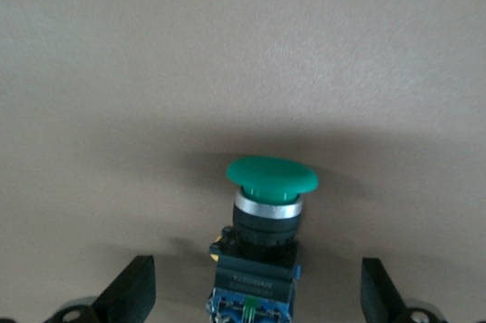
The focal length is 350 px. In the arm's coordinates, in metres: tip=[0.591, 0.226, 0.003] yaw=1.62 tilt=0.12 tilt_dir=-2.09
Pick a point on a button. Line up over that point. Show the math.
Button: at (265, 237)
Where the gripper would land: (261, 266)
Error right in the picture ≈ 0.004 m
Error up in the picture ≈ 0.020 m
Picture right, in the arm's axes = (cos(yaw), sin(yaw)) = (cos(1.62), sin(1.62)) = (-0.049, 0.999)
Picture up, in the arm's axes = (-sin(yaw), cos(yaw)) = (-0.999, -0.049)
Move = error right × picture right + error up × picture up = 0.004 × (-0.049, 0.999) + 0.020 × (-0.999, -0.049) = (-0.020, 0.003) m
Target = tip + move = (0.591, 0.226) + (-0.020, 0.003) = (0.571, 0.229) m
Length of the move = √((-0.020)² + 0.003²) = 0.02022 m
Lined up already (within 0.02 m)? 0.02022 ≥ 0.02, so no
